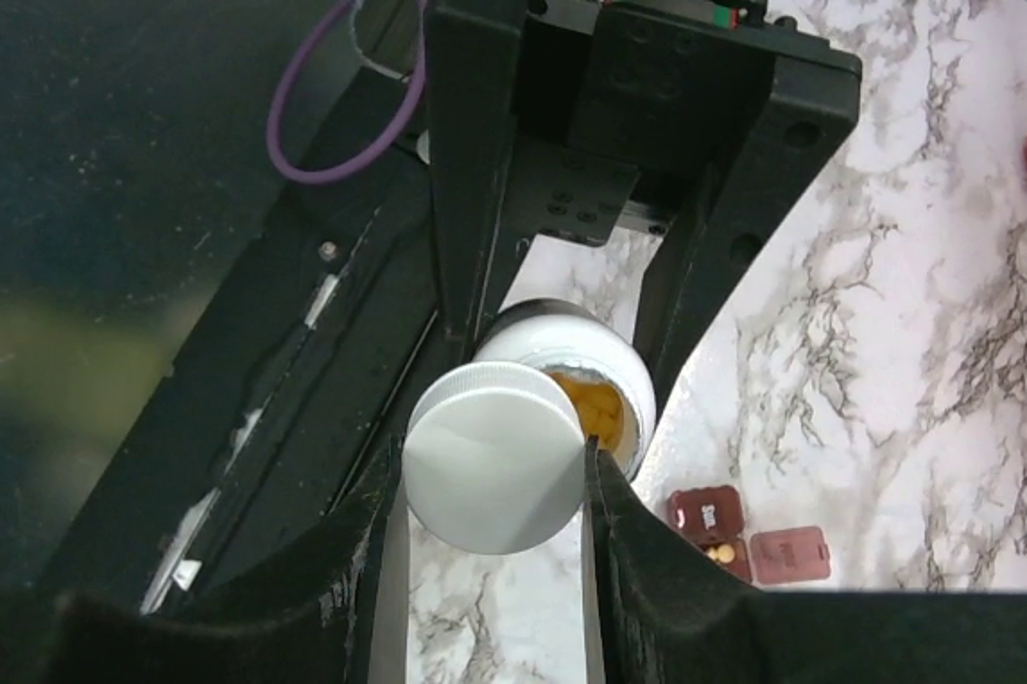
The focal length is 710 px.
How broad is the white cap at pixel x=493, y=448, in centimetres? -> It measures about 3.5 centimetres.
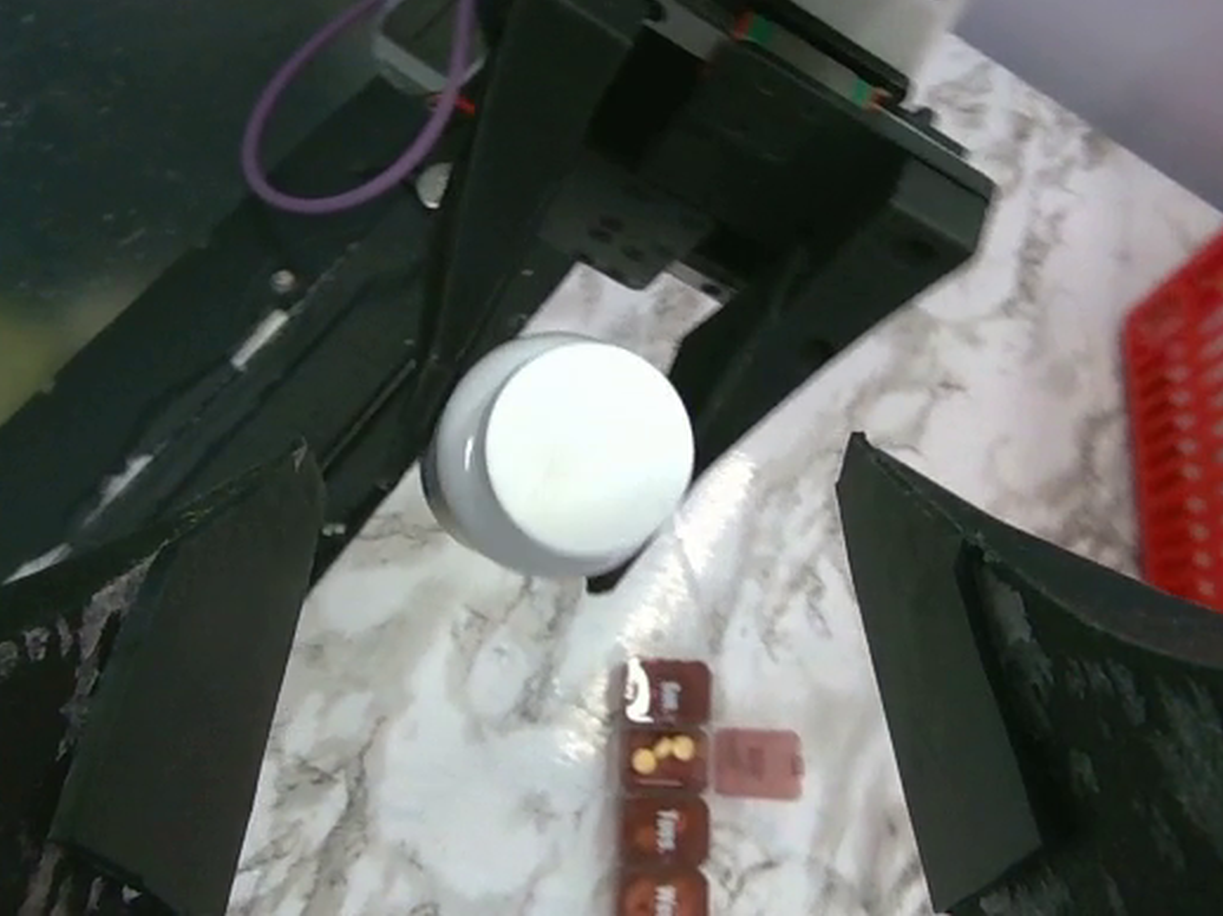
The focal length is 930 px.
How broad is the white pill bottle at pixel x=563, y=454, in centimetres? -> It measures about 4.8 centimetres.
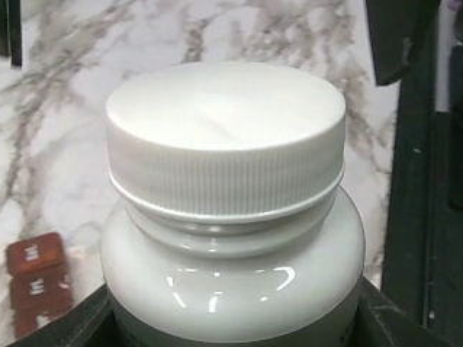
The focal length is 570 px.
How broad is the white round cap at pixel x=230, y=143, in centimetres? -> It measures about 3.5 centimetres.
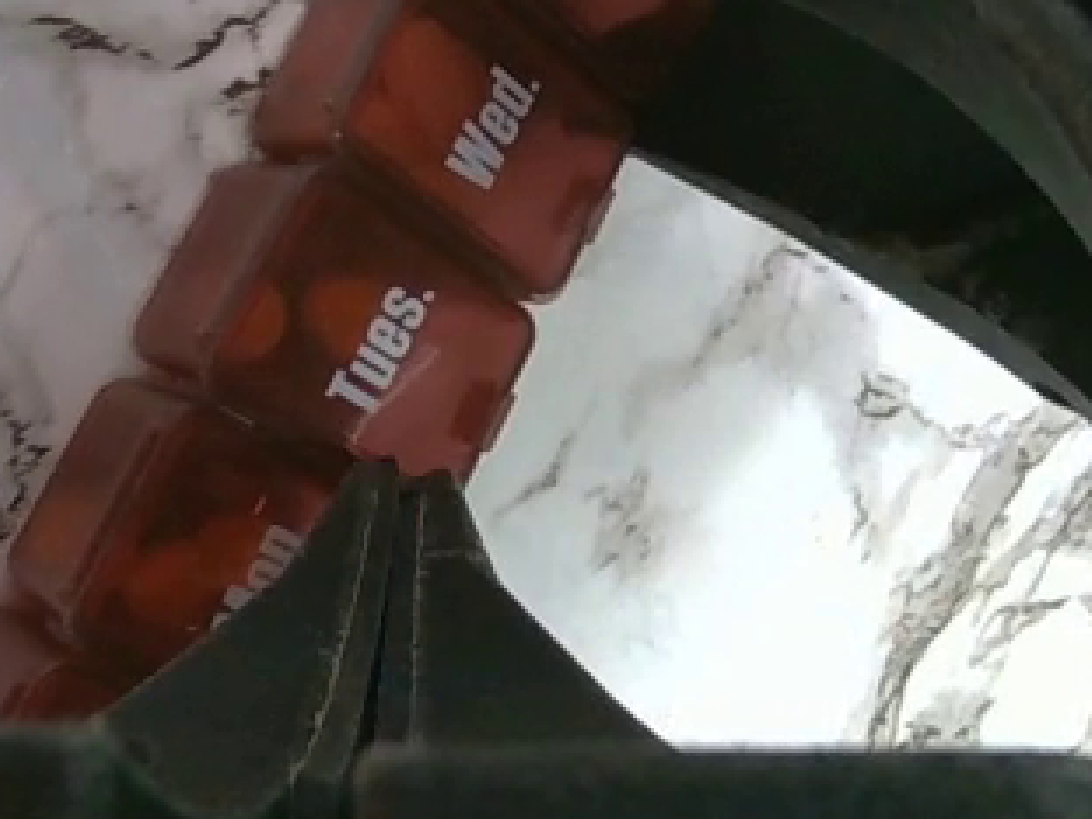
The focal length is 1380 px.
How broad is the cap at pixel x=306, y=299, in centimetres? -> It measures about 2.7 centimetres.
